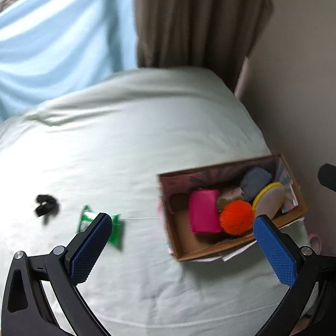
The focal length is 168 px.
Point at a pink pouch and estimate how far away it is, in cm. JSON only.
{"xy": [204, 216], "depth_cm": 32.4}
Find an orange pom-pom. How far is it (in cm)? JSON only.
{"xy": [237, 221], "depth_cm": 29.4}
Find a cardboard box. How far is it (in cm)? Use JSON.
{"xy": [183, 245], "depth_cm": 33.2}
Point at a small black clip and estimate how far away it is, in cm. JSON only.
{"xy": [45, 206], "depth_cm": 32.6}
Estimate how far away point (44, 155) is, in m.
0.42
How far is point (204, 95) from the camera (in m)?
0.58
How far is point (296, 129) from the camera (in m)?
0.50
